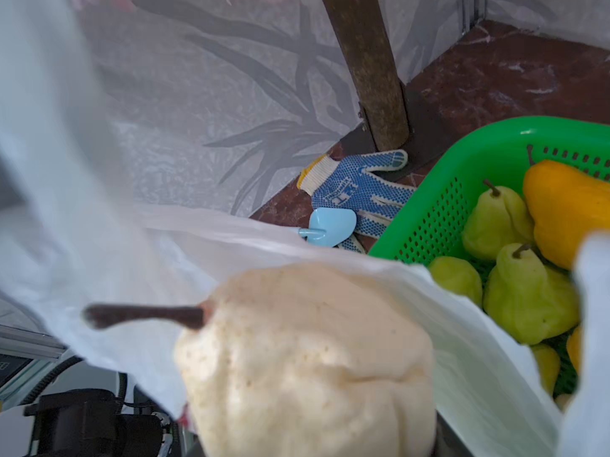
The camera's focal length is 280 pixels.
The hand is nearer to either the blue-dotted glove at (342, 183) or the green pear at (499, 224), and that one is the green pear.
